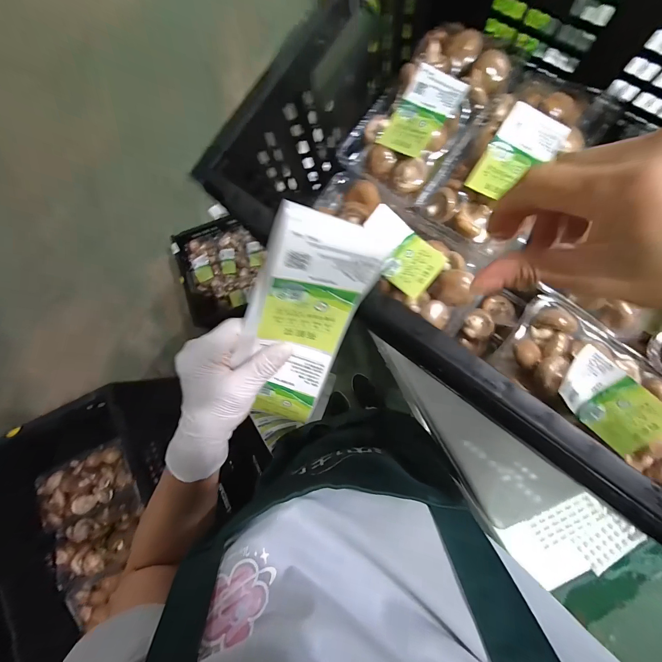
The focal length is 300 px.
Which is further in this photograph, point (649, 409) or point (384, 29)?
point (384, 29)

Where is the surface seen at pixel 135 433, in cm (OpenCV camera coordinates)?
(-33.2, 17.4, 51.5)

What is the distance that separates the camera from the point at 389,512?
226 millimetres

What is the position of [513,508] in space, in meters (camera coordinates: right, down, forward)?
(0.234, 0.229, 0.389)

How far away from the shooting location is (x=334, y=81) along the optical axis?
1.005 feet

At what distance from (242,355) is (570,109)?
0.43 meters

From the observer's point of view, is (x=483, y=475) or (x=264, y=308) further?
(x=483, y=475)

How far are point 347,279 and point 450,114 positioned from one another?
11.64 inches

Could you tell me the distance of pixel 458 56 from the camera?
0.35 metres

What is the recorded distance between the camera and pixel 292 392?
9.89 inches

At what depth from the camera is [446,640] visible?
6.55 inches

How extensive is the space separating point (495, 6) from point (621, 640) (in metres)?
1.85

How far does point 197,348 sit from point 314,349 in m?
0.09

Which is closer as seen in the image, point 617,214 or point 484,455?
point 617,214

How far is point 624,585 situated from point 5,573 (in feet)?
6.18

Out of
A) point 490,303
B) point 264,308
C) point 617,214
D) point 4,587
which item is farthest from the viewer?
point 4,587

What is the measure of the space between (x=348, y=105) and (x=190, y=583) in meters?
0.47

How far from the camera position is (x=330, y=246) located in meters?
0.17

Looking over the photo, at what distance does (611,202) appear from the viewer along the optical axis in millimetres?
120

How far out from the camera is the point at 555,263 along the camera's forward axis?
14.8cm

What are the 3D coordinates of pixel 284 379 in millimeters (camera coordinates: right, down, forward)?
(-37, 39, 245)

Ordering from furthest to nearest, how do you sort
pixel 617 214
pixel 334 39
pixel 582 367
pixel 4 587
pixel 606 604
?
pixel 606 604 → pixel 4 587 → pixel 582 367 → pixel 334 39 → pixel 617 214

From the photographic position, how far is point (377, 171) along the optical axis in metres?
0.37
